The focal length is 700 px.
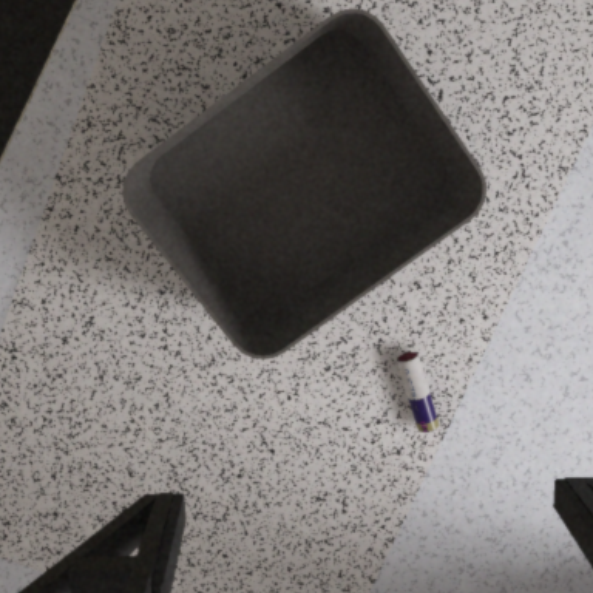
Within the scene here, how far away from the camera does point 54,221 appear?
1.389 ft

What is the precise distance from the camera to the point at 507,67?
41.1 centimetres

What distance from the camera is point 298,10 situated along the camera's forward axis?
1.303 feet

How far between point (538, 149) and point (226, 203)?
19.2cm

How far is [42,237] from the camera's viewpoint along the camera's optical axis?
425mm

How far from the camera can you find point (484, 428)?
1.545 ft

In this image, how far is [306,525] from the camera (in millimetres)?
483

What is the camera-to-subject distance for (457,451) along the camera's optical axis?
475mm

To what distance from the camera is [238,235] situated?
16.81 inches

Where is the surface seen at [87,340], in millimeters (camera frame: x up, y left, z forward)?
(-27, 131, 443)

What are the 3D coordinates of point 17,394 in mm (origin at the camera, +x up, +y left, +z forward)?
(-62, 177, 451)
